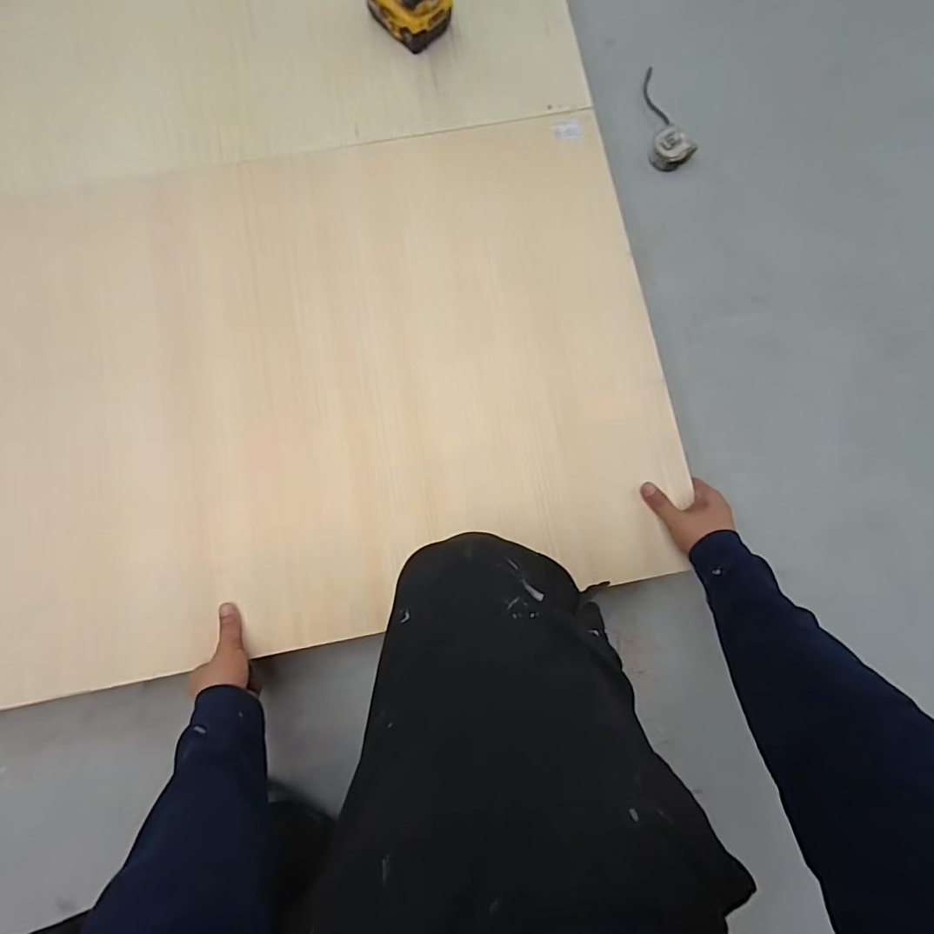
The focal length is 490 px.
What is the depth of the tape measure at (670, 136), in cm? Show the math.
Endpoints: (644, 74), (691, 158)
True size ≈ 15.6 cm
Apparent size = √((691 - 644)² + (158 - 74)²) = 96 px
Depth = focal length × true size / apparent size = 490 × 15.6 / 96 = 79.6 cm
